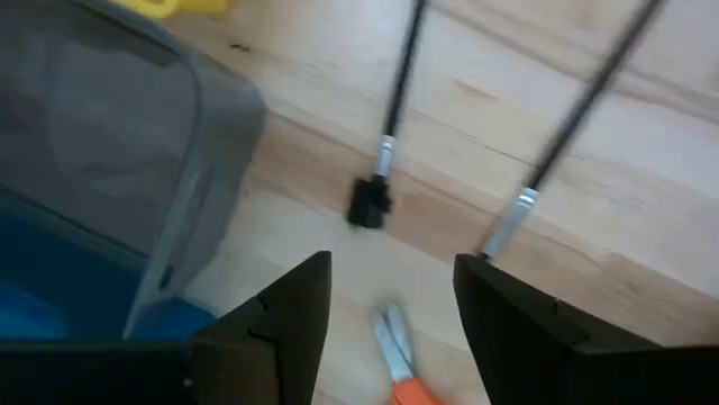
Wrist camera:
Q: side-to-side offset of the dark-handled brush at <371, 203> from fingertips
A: 4 mm left.
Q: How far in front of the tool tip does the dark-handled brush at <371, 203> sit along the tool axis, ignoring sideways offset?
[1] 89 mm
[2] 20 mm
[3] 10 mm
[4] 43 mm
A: 1
